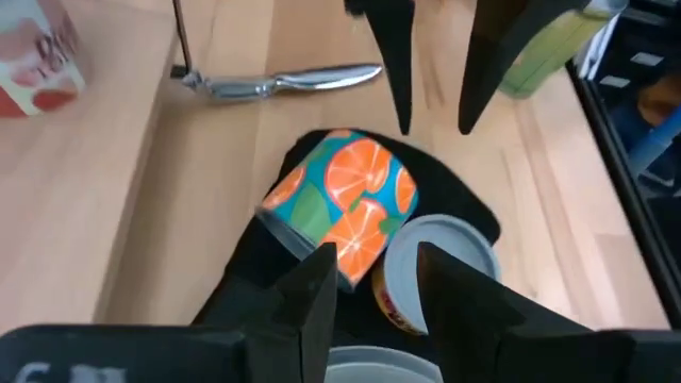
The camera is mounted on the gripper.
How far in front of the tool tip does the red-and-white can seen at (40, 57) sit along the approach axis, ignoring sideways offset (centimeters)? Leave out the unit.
6.3
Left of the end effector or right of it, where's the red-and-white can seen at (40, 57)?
left
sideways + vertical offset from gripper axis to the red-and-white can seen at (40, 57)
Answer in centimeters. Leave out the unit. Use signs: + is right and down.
-14.2, -6.1
